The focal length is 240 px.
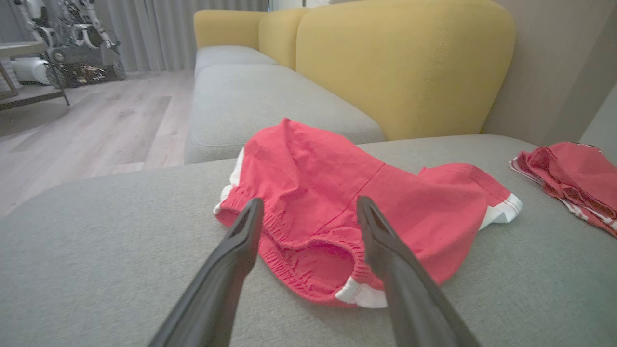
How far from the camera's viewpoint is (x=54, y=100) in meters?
1.881

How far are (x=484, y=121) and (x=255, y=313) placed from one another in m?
0.886

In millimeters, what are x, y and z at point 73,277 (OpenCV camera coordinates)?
(-225, 90, 213)

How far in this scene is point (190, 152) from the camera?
0.574 metres

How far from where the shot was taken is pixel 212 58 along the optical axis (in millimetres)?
1691

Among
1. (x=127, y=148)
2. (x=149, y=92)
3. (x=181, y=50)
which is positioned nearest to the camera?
(x=127, y=148)

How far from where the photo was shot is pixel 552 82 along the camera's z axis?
0.588 metres

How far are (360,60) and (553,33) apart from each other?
20.82 inches

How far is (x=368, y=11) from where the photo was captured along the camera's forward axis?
800 millimetres

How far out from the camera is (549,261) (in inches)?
9.92

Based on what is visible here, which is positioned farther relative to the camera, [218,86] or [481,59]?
[218,86]

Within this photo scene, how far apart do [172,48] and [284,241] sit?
148.59 inches

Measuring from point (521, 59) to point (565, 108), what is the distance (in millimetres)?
180

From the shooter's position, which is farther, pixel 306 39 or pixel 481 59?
pixel 306 39

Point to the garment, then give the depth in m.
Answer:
(400, 204), 0.239 m

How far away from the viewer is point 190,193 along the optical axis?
0.323m

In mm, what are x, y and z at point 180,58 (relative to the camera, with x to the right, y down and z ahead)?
(-1725, -1696, 3094)

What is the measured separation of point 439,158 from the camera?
1.429ft
